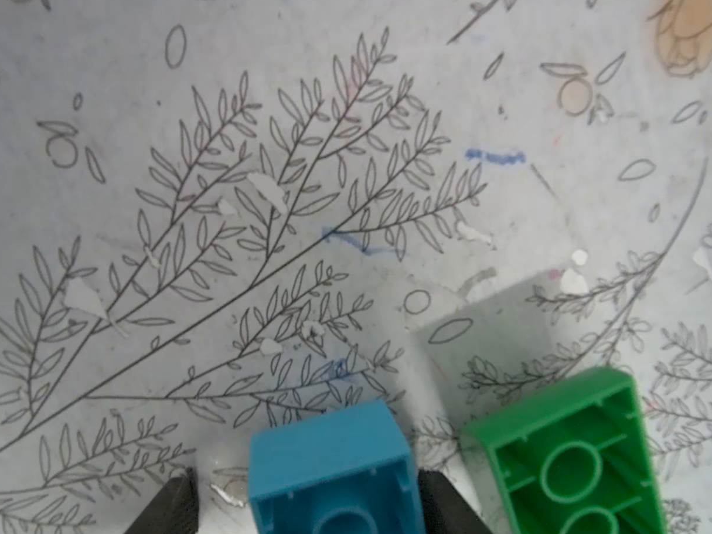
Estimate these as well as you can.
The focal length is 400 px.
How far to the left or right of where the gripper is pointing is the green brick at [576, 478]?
Roughly 6.0 centimeters to the right.
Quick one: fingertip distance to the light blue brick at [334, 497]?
It measures 1.9 centimeters.
